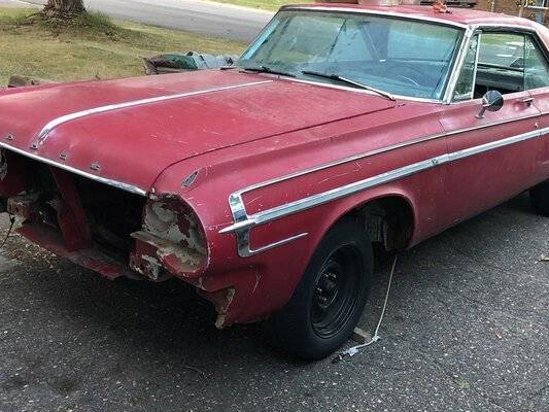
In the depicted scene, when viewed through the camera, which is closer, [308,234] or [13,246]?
[308,234]

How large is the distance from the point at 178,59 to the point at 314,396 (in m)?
4.10

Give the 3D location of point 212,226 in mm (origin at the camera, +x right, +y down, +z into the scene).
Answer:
(-221, 72, 2526)

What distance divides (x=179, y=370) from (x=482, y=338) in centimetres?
164

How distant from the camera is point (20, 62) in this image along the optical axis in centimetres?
1014

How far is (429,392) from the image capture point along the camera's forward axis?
3.22m

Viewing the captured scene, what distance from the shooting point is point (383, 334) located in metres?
3.72

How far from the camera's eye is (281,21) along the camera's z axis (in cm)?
486

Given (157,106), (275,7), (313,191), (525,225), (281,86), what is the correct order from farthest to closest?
(275,7), (525,225), (281,86), (157,106), (313,191)

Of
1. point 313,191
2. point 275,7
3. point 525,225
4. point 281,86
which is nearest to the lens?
point 313,191

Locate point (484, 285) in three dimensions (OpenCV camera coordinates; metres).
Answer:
(1.34, 0.51, 4.38)

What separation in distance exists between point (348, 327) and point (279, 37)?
2209mm

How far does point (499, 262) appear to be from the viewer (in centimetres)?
478

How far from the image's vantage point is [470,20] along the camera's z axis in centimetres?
442

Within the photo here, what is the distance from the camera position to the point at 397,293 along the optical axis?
4.21 m

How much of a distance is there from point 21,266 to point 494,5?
144ft

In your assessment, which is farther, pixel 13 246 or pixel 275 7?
pixel 275 7

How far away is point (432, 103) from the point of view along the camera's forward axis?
3.93 meters

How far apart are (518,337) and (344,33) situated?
215 cm

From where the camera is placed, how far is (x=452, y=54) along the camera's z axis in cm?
418

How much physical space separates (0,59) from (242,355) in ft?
27.2

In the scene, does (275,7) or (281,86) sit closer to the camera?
(281,86)

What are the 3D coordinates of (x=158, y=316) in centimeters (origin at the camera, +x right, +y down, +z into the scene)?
(-61, 58, 372)
